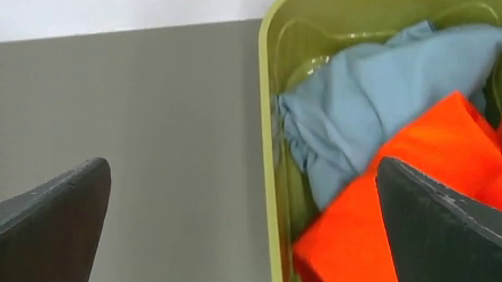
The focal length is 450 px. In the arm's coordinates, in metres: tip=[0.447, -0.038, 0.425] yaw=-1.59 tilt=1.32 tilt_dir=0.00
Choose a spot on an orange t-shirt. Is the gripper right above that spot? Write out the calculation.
Orange t-shirt: at (441, 144)
Where the gripper would land: (271, 254)
Offset right in the picture ≈ 0.164 m
Offset up in the picture ≈ 0.104 m
Picture right, in the arm's axes = (cos(yaw), sin(yaw)) = (cos(-1.59), sin(-1.59)) = (-0.019, -1.000)
Picture up, in the arm's axes = (-sin(yaw), cos(yaw)) = (1.000, -0.019)
Move = offset right × picture right + offset up × picture up = 0.164 × (-0.019, -1.000) + 0.104 × (1.000, -0.019) = (0.101, -0.166) m
New position = tip + move = (0.447, -0.038) + (0.101, -0.166) = (0.548, -0.204) m
Distance to move = √(0.101² + (-0.166)²) = 0.194 m
Lined up (within 0.02 m)? 0.194 ≥ 0.02, so no
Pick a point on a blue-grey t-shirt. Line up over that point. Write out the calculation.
Blue-grey t-shirt: at (379, 95)
Where the gripper would land: (271, 254)
Offset right in the picture ≈ 0.116 m
Offset up in the picture ≈ 0.170 m
Picture right, in the arm's axes = (cos(yaw), sin(yaw)) = (cos(-1.59), sin(-1.59)) = (-0.019, -1.000)
Picture up, in the arm's axes = (-sin(yaw), cos(yaw)) = (1.000, -0.019)
Move = offset right × picture right + offset up × picture up = 0.116 × (-0.019, -1.000) + 0.170 × (1.000, -0.019) = (0.168, -0.119) m
New position = tip + move = (0.447, -0.038) + (0.168, -0.119) = (0.615, -0.157) m
Distance to move = √(0.168² + (-0.119)²) = 0.206 m
Already lined up (within 0.02 m)? 0.206 ≥ 0.02, so no
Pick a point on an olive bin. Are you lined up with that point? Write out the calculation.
Olive bin: at (275, 170)
Where the gripper would land: (271, 254)
Offset right in the picture ≈ 0.004 m
Offset up in the picture ≈ 0.072 m
Picture right, in the arm's axes = (cos(yaw), sin(yaw)) = (cos(-1.59), sin(-1.59)) = (-0.019, -1.000)
Picture up, in the arm's axes = (-sin(yaw), cos(yaw)) = (1.000, -0.019)
Move = offset right × picture right + offset up × picture up = 0.004 × (-0.019, -1.000) + 0.072 × (1.000, -0.019) = (0.072, -0.005) m
New position = tip + move = (0.447, -0.038) + (0.072, -0.005) = (0.519, -0.043) m
Distance to move = √(0.072² + (-0.005)²) = 0.072 m
Lined up (within 0.02 m)? 0.072 ≥ 0.02, so no
